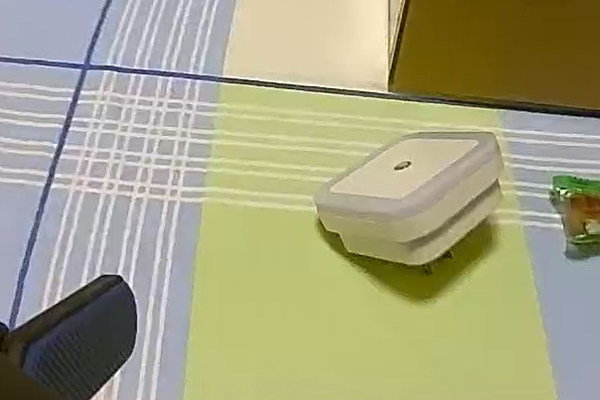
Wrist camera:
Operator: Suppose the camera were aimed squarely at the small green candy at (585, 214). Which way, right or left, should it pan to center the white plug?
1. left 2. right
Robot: 1
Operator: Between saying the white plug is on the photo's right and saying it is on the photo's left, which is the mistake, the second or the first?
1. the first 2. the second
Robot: 2
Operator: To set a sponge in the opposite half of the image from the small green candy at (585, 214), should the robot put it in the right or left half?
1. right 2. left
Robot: 2
